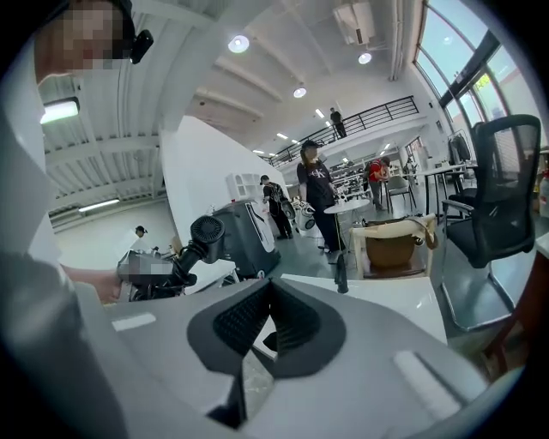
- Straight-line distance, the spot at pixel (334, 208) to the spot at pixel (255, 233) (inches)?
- about 41.6 in
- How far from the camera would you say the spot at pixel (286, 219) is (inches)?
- about 122.7 in
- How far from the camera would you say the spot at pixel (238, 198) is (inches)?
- about 123.5 in
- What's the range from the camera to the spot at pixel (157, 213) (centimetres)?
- about 349.3 cm
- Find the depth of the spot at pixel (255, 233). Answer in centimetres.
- about 175.4 cm
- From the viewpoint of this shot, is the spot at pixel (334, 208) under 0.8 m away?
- no
